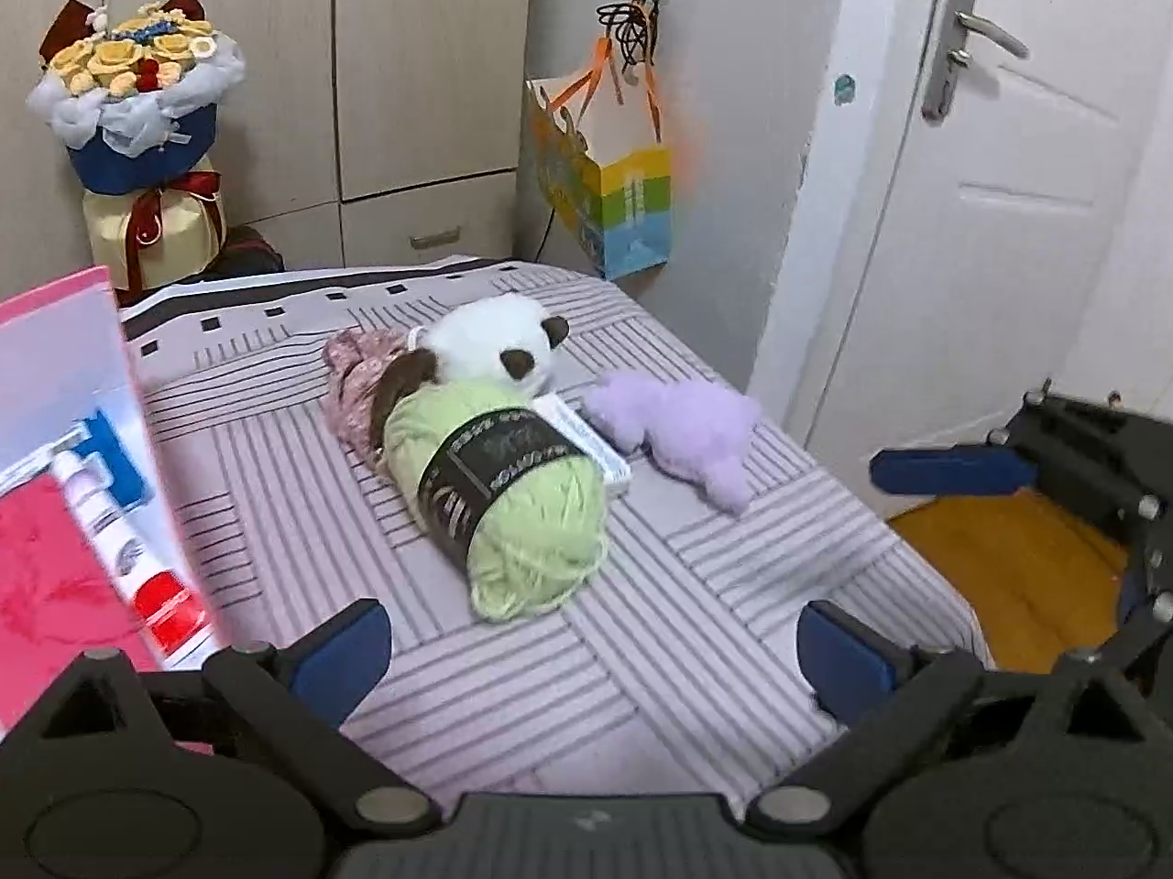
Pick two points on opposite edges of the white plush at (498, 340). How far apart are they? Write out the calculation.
Physical size ≈ 7.3 cm
Edges: (427, 327), (553, 351)
Size in pixels = √((553 − 427)² + (351 − 327)²) = 128 px
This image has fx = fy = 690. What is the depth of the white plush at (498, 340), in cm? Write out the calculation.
Depth = focal length × physical size ÷ size in pixels = 690 × 7.3 ÷ 128 = 39.4 cm
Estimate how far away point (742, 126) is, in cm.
72.7
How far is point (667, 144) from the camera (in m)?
0.84
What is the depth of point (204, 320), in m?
0.47
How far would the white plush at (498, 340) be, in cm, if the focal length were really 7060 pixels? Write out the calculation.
Depth = focal length × physical size ÷ size in pixels = 7060 × 7.3 ÷ 128 = 402.6 cm
